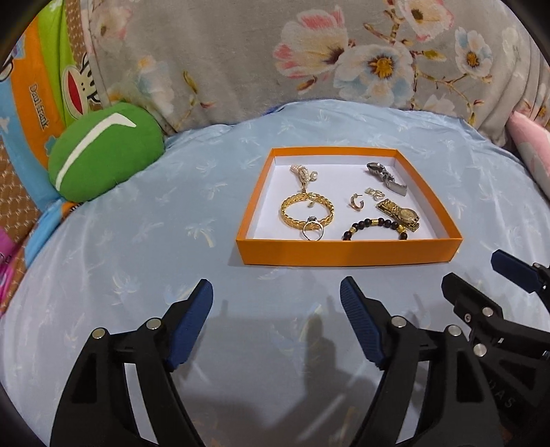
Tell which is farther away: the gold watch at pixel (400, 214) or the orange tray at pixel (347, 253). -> the gold watch
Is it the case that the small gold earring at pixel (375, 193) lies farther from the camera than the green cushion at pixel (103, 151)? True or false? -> false
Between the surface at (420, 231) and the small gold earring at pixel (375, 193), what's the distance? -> about 7.9 centimetres
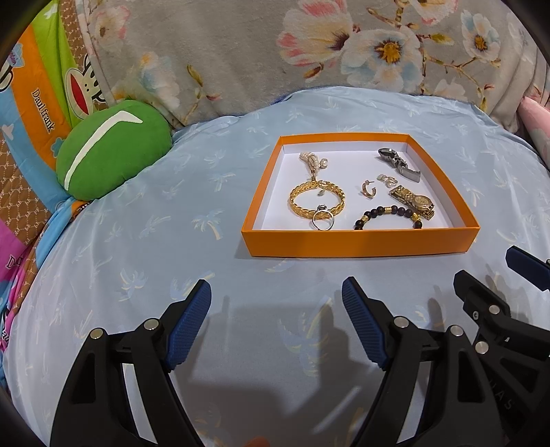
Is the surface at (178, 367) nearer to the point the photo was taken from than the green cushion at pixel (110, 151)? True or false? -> true
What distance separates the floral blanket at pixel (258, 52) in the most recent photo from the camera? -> about 36.9 centimetres
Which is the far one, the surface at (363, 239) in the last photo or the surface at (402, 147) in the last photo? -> the surface at (402, 147) in the last photo
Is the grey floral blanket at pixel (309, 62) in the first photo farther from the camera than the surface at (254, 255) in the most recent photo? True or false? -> true
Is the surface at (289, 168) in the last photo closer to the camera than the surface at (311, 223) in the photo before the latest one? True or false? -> false
